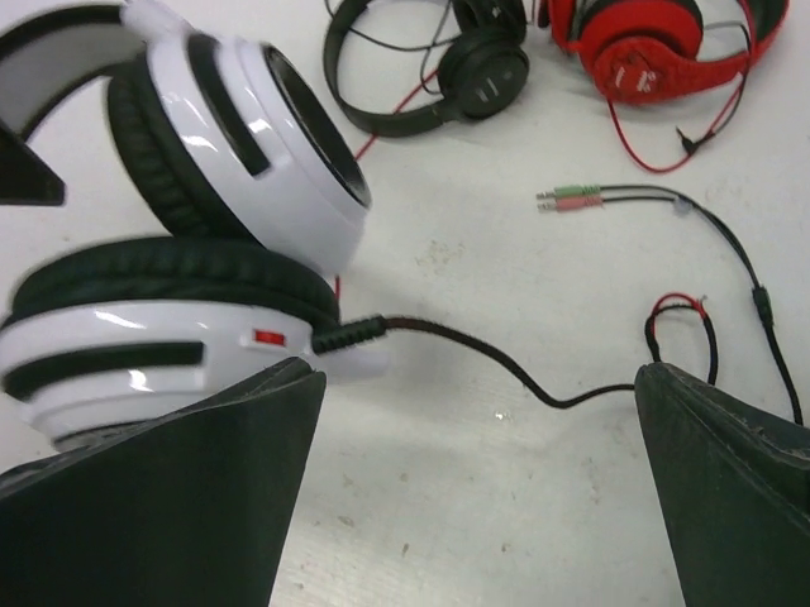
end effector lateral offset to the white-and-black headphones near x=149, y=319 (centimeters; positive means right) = -8.8
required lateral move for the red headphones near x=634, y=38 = right
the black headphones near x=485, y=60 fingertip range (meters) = 0.307
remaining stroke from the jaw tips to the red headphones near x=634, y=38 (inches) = 11.8
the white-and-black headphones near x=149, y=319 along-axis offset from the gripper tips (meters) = 0.009
